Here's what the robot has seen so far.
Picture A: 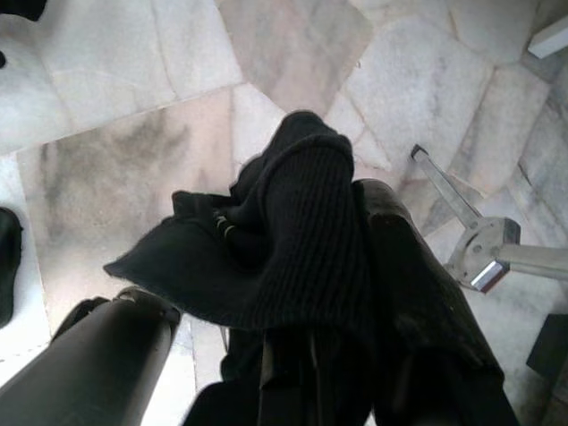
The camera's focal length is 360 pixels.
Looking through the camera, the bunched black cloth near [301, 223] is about 62mm away.
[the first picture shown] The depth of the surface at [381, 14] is 674mm.
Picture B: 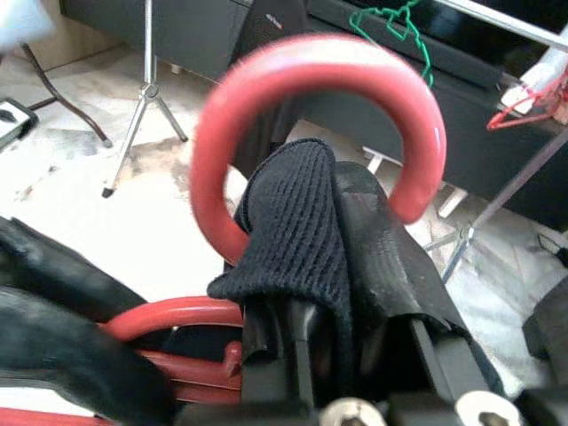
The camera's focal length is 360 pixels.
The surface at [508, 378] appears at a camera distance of 1023mm.
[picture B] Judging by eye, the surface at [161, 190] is 1145mm from the camera.
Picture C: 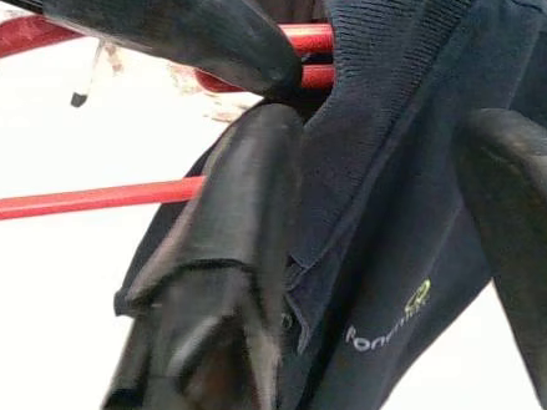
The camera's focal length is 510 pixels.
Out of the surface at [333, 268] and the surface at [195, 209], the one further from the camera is the surface at [333, 268].
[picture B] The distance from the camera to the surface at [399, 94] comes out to 62mm.
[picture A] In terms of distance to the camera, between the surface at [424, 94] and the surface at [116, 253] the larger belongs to the surface at [424, 94].
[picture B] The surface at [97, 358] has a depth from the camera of 95mm.
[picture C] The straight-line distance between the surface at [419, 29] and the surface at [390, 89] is 17mm.
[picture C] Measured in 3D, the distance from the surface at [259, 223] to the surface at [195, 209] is 10mm.
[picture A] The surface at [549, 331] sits 765mm from the camera.
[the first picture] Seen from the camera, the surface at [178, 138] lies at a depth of 617mm.
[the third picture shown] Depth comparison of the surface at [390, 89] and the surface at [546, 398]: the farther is the surface at [390, 89].
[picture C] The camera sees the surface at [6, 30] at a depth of 126mm.
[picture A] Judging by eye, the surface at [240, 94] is 632mm from the camera.
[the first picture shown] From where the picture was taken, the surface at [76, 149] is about 590mm away.
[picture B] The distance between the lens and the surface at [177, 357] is 107mm.
